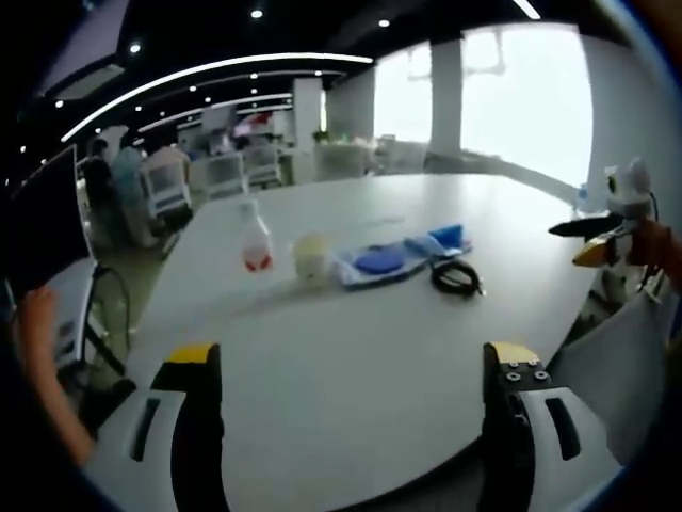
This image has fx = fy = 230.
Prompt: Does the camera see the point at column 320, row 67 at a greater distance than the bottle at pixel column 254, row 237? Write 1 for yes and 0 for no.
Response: 1

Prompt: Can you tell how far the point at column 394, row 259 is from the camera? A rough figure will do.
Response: 47 cm

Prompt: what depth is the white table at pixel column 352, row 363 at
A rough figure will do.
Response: 27 cm

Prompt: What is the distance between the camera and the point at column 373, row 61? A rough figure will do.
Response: 338 cm

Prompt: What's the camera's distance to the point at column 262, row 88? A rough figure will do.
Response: 470 cm

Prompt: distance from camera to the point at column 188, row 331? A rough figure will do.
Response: 30 cm

